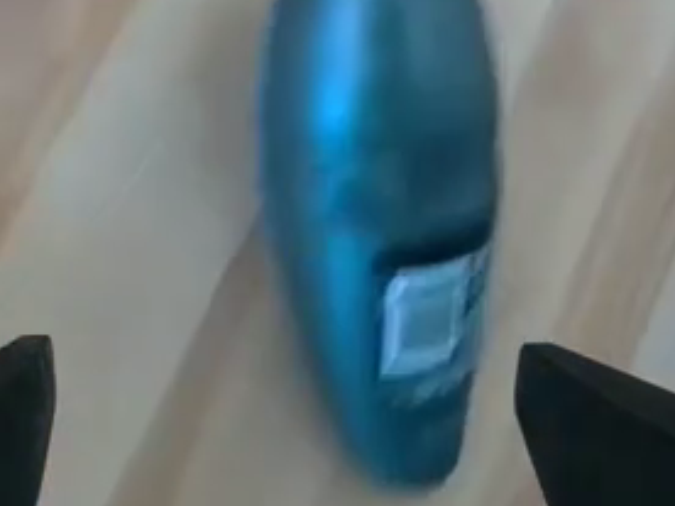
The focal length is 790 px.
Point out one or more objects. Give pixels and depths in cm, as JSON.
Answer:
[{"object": "grey oval bottle", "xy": [387, 204], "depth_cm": 14.4}]

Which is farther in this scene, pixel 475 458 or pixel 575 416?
pixel 475 458

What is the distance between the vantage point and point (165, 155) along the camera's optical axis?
15.6 centimetres

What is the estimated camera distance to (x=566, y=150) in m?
0.22

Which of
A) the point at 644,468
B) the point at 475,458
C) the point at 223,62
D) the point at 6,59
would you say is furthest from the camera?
the point at 475,458

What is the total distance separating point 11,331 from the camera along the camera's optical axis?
143 millimetres

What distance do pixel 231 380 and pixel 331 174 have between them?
0.178 ft

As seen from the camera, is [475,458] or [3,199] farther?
[475,458]

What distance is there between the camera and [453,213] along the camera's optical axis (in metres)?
0.15

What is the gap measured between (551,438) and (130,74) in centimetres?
10.0

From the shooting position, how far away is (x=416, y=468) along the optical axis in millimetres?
180

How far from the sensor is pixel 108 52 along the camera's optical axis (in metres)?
0.15

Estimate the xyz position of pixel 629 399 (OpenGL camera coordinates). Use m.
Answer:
(0.031, -0.016, -0.091)

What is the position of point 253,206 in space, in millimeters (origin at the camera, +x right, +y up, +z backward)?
(-18, 10, -168)

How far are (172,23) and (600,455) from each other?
0.361 feet

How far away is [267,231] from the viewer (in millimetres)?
171

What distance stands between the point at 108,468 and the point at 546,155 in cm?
13.4

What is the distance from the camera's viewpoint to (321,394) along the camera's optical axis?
18.2cm
